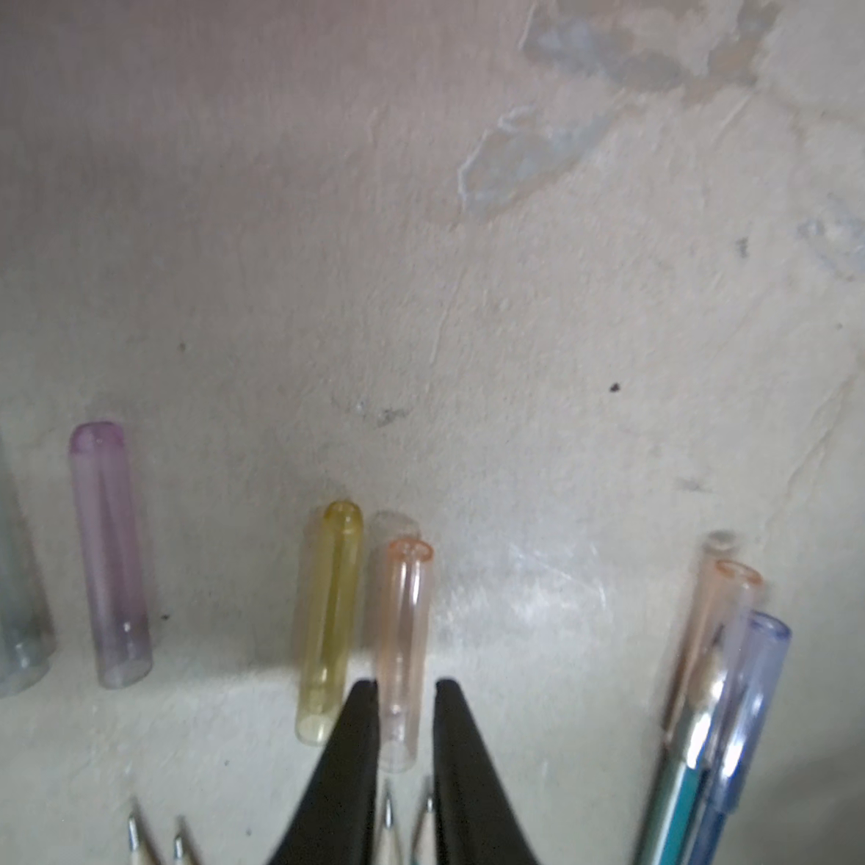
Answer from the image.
Operator question: is the yellow cap at [328, 619] to the gripper's left in this view? -> yep
Tell me the gap between the fingertips and the orange cap at [402, 648]. In inches, please. -> 0.6 inches
How far must you still advance to be level with the yellow cap at [328, 619], in inches? -> 0.6 inches
